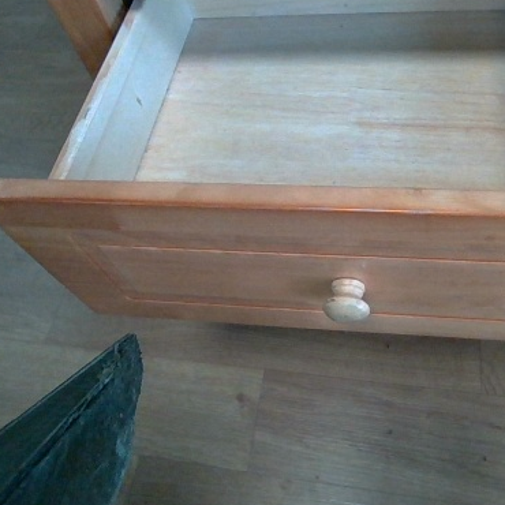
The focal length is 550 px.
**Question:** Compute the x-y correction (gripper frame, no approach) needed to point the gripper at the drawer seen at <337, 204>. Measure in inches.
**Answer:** right: 0.1 / down: 1.6

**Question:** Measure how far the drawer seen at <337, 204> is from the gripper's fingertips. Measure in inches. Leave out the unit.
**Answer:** 5.5

